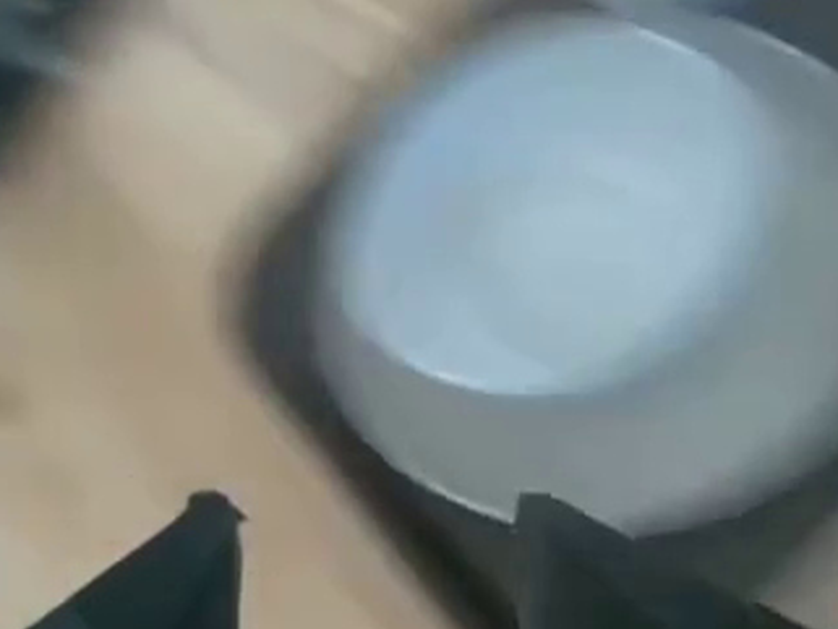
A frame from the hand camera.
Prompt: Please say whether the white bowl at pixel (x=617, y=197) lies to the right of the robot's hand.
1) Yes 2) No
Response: 1

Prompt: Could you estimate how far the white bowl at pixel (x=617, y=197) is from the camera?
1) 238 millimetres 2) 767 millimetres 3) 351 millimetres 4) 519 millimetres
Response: 3

